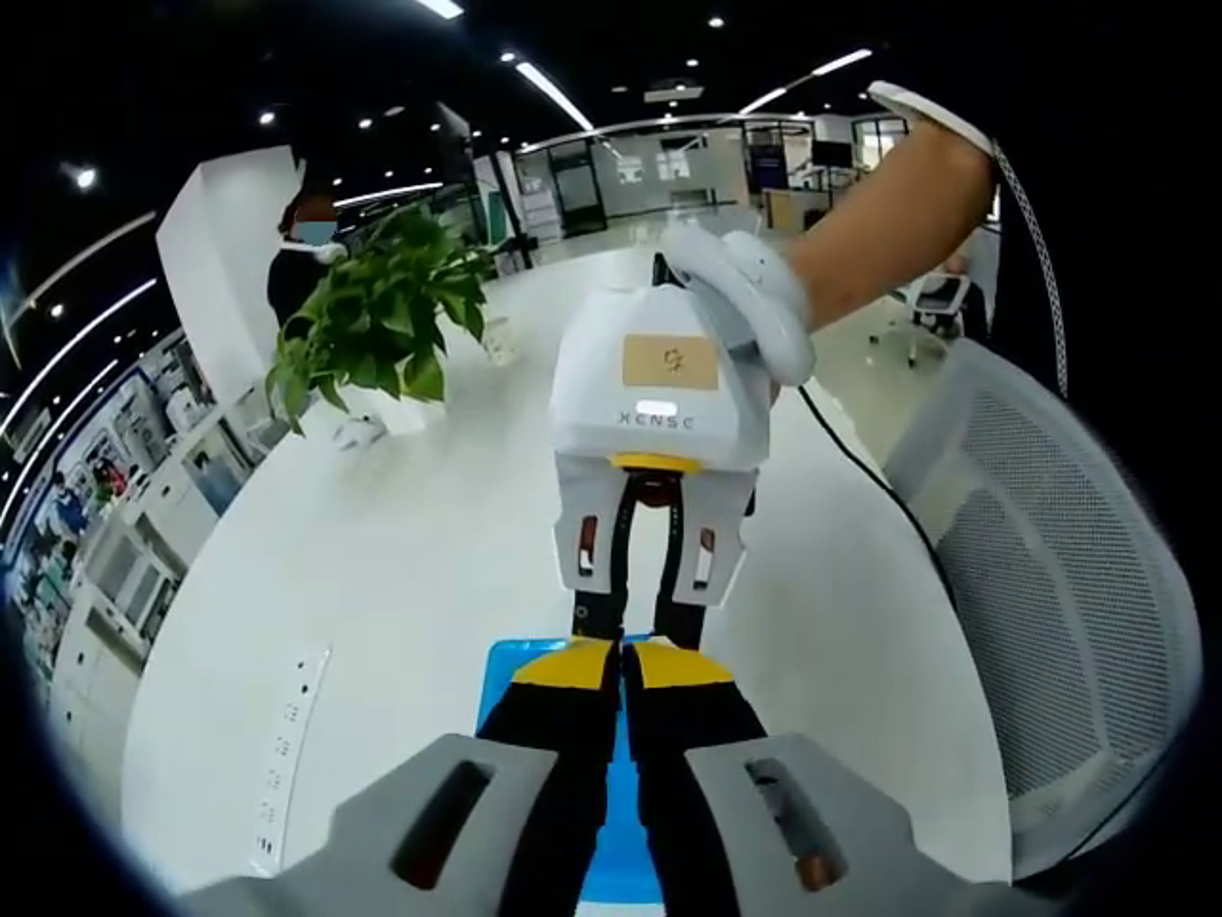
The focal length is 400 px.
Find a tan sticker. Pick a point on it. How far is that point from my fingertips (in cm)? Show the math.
Where the fingertips would meet: pixel (631, 648), depth ≈ 11.6 cm
Tan sticker: pixel (659, 362), depth ≈ 10.4 cm
Ahead = object depth - fingertip depth = 10.4 - 11.6 = -1.2 cm
Right of the fingertips ≈ 0.7 cm
Down from the fingertips ≈ -8.4 cm
Distance = sqrt(ahead^2 + right^2 + down^2) = sqrt((-1.2)^2 + 0.7^2 + (-8.4)^2) = 8.5 cm
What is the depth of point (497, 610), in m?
0.323
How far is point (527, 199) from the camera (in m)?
5.476
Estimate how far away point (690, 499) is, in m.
0.165
